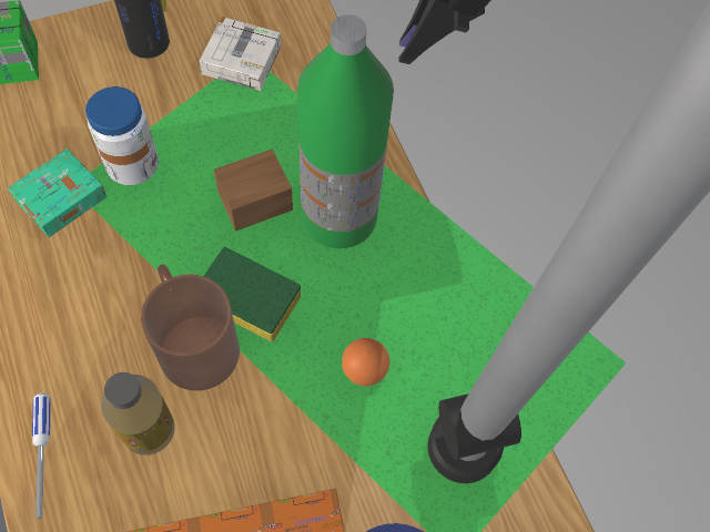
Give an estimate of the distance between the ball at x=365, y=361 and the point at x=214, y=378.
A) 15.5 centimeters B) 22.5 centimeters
A)

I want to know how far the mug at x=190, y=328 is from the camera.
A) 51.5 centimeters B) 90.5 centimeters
B)

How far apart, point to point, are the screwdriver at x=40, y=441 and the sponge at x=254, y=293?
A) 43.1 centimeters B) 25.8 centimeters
B)

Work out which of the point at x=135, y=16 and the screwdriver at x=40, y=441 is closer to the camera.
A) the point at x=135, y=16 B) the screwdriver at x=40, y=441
B)

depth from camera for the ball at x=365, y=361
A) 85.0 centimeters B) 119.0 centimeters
A)

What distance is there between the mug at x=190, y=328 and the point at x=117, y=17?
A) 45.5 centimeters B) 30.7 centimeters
A)

